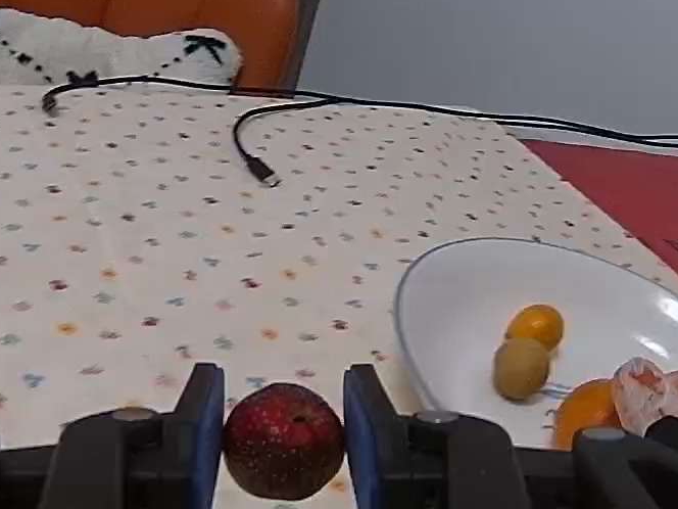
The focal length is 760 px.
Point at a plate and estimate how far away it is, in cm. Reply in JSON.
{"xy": [462, 292], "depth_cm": 34.6}
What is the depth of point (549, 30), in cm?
121.8
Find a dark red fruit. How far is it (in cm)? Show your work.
Pixel: (281, 435)
Edge pixels: (283, 383), (283, 500)
Apparent size = 500 - 383 = 117 px
Real size ≈ 2.3 cm
Distance = focal length * real size / apparent size = 760 * 2.3 / 117 = 14.9 cm
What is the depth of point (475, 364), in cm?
32.8
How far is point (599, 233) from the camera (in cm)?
51.5
